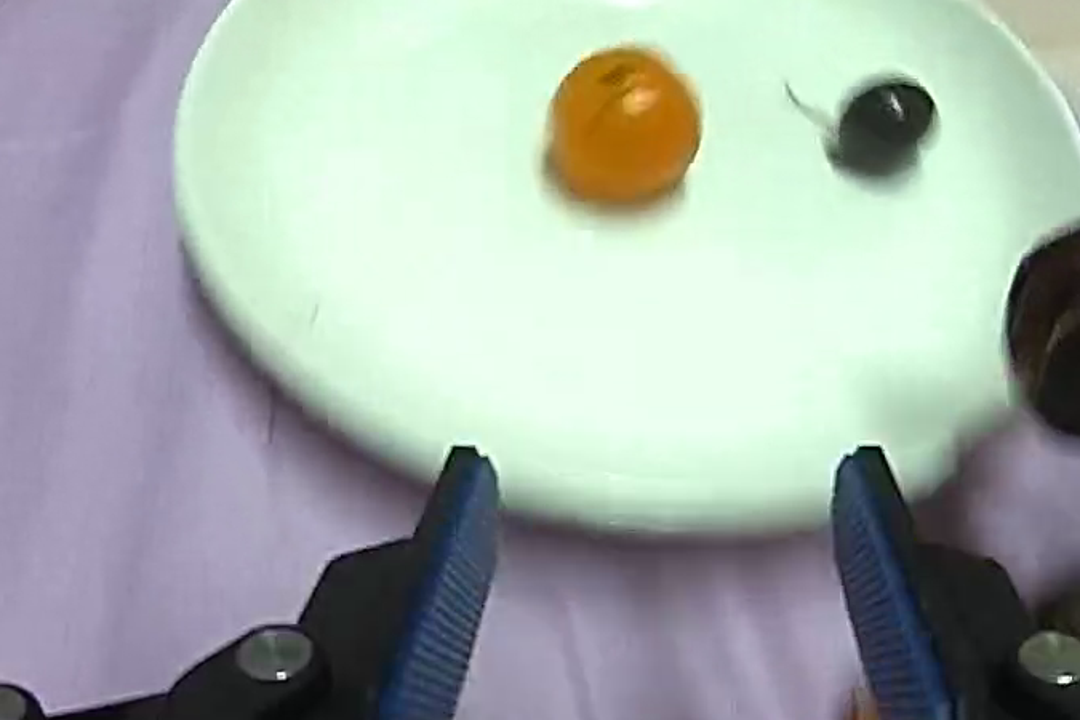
* **width (the small orange fruit at pixel [621, 132]):** 4cm.
* **camera depth of the white oval plate at pixel [682, 362]:** 24cm.
